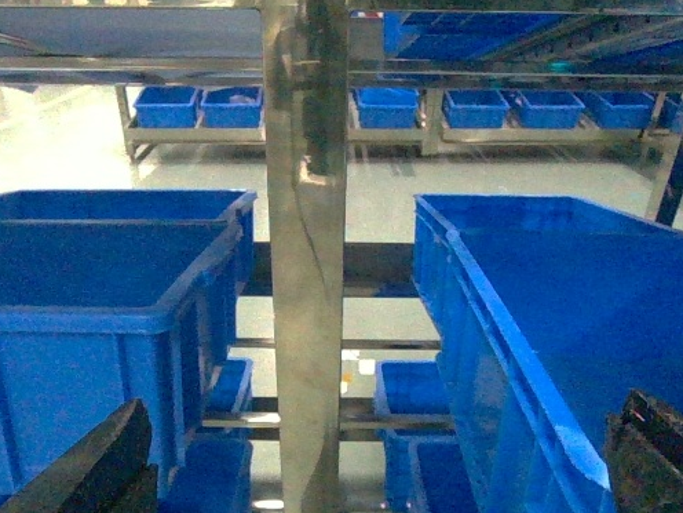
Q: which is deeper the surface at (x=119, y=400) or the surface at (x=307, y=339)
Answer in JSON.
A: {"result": "surface at (x=119, y=400)"}
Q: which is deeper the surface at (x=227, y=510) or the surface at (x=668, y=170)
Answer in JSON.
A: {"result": "surface at (x=668, y=170)"}
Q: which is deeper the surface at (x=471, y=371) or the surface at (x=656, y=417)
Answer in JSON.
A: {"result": "surface at (x=471, y=371)"}
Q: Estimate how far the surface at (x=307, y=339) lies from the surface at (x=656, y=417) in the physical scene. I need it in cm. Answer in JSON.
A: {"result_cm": 22.6}
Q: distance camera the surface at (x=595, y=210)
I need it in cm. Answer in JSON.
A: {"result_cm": 99.3}
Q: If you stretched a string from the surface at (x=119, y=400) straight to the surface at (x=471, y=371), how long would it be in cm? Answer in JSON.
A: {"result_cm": 30.2}
